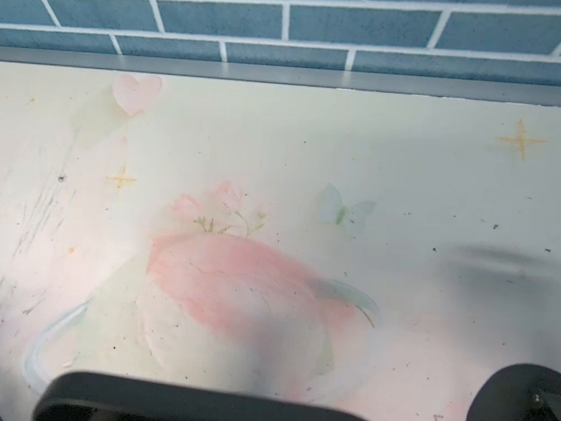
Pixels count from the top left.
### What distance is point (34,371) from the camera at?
about 25.6 cm

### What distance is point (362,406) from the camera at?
about 26.2 cm

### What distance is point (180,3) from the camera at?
about 36.3 cm

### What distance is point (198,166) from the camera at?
about 33.9 cm

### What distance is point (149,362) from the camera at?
about 26.5 cm

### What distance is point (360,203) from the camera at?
about 32.7 cm

